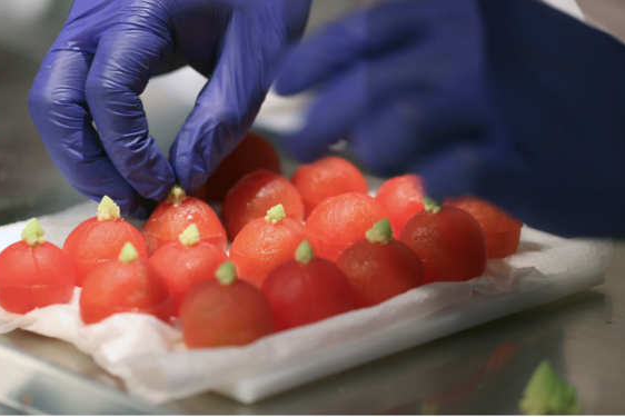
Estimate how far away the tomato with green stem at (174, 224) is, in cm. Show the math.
Endpoints: (140, 232), (224, 228)
Physical span ≈ 4.0 cm
Span in the image = √((224 − 140)² + (232 − 228)²) = 84 px
Focal length ≈ 2270 px
Distance = focal length × physical span / span in the image = 2270 × 4.0 / 84 = 108.1 cm
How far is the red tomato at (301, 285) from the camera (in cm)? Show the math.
Endpoints: (266, 299), (342, 271)
Physical span ≈ 3.6 cm
Span in the image = √((342 − 266)² + (299 − 271)²) = 81 px
Distance = focal length × physical span / span in the image = 2270 × 3.6 / 81 = 100.9 cm
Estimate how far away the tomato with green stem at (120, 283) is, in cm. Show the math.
Endpoints: (79, 300), (172, 300)
Physical span ≈ 4.1 cm
Span in the image = 172 − 79 = 93 px
Distance = focal length × physical span / span in the image = 2270 × 4.1 / 93 = 100.1 cm
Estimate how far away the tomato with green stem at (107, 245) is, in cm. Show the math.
Endpoints: (66, 252), (131, 224)
Physical span ≈ 3.3 cm
Span in the image = √((131 − 66)² + (252 − 224)²) = 71 px
Distance = focal length × physical span / span in the image = 2270 × 3.3 / 71 = 105.5 cm
